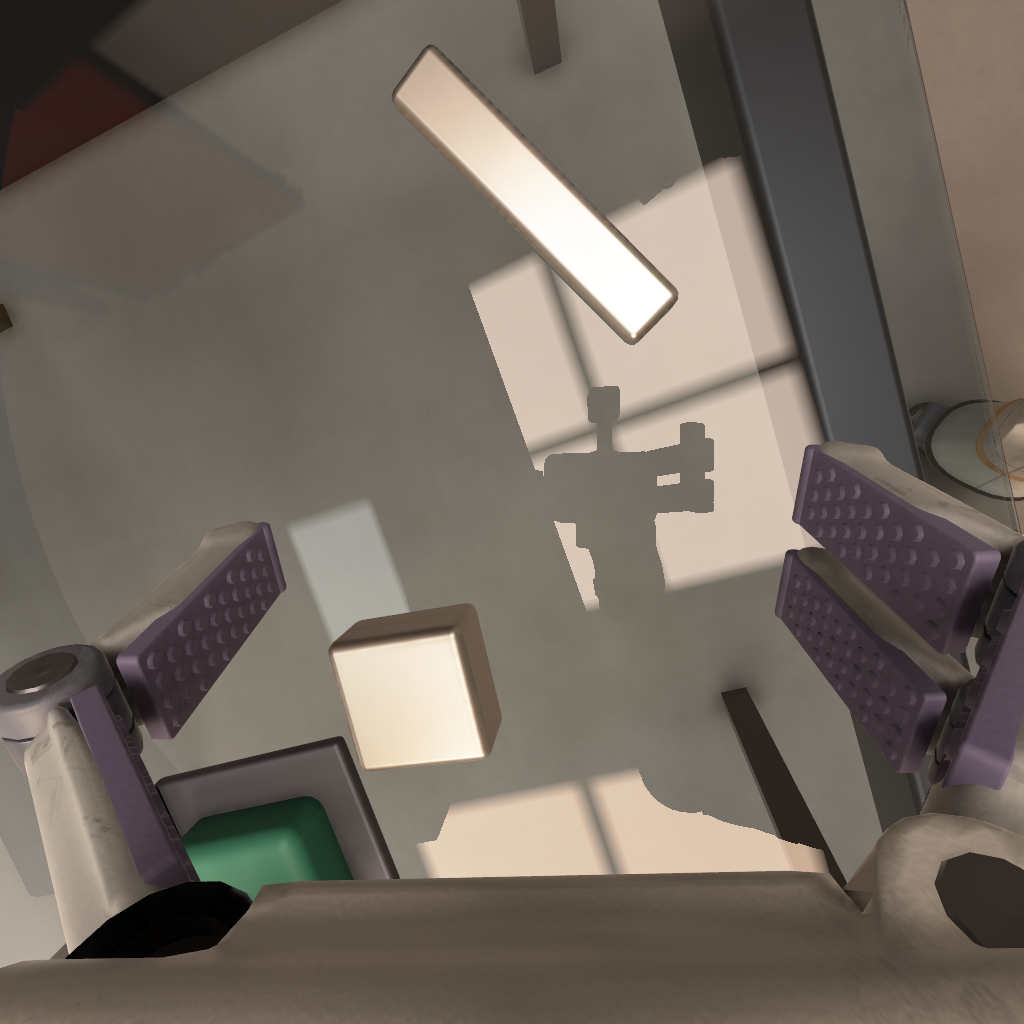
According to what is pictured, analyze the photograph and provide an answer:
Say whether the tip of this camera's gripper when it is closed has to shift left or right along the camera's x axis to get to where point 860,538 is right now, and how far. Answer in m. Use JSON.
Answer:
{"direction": "right", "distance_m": 0.060}

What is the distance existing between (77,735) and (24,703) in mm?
12

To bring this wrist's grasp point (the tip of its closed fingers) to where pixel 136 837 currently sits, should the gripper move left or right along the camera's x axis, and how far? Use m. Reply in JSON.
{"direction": "left", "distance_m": 0.044}

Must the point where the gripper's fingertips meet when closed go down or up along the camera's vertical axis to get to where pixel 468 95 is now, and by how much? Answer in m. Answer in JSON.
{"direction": "up", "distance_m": 0.157}

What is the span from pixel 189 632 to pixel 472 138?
0.631 feet

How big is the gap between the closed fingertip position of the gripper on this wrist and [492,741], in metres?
0.10

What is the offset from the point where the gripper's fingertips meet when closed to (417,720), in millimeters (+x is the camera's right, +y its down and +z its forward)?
(-38, 67, 65)

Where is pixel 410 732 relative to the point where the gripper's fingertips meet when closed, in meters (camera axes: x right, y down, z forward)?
(-0.041, 0.072, 0.067)

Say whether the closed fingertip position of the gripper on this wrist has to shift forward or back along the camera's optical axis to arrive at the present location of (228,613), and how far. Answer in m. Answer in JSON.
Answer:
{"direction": "back", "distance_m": 0.021}

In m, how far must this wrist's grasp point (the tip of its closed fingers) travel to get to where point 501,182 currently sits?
0.15

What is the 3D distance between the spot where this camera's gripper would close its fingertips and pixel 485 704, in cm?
9.4

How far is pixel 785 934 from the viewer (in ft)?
0.12

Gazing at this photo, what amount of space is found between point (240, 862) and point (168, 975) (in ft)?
0.87

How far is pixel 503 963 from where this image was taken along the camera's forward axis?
3.3cm

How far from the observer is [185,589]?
0.10 metres

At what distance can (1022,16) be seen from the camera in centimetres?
74.3

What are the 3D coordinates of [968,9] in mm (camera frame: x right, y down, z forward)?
(626, -689, 751)

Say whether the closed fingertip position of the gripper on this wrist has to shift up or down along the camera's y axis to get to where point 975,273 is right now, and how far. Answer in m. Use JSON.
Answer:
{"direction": "up", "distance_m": 0.358}

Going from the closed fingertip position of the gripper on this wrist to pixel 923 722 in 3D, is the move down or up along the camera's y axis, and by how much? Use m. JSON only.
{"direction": "down", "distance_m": 0.027}

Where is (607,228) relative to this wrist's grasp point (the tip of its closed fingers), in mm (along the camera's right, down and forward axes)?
(30, -110, 68)
